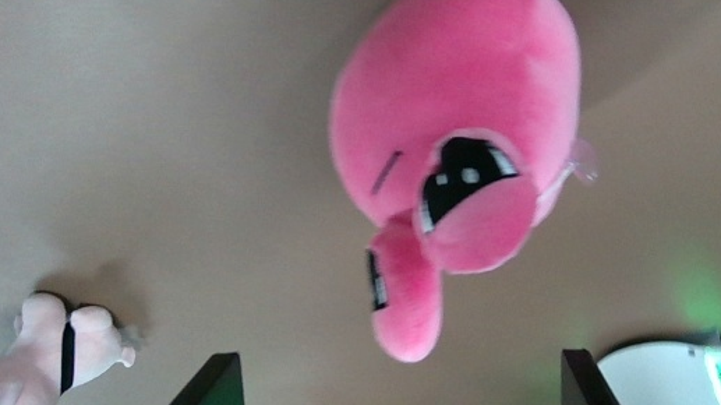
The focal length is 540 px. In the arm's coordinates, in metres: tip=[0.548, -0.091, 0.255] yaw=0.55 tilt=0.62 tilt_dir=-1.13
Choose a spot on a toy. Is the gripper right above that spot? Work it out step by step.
Toy: at (458, 130)
Spot straight below the gripper: (432, 115)
Gap right in the picture ≈ 0.013 m
Gap up in the picture ≈ 0.002 m
Picture right, in the arm's axes = (cos(yaw), sin(yaw)) = (cos(0.55), sin(0.55)) = (0.853, 0.523)
Picture up, in the arm's axes = (-sin(yaw), cos(yaw)) = (-0.523, 0.853)
Move = gap right × picture right + gap up × picture up = 0.013 × (0.853, 0.523) + 0.002 × (-0.523, 0.853) = (0.010, 0.009) m
Goal = tip + move = (0.548, -0.091) + (0.010, 0.009) = (0.558, -0.082) m
Length of the move = √(0.010² + 0.009²) = 0.013 m
Lined up (within 0.02 m)? 0.013 < 0.02, so yes
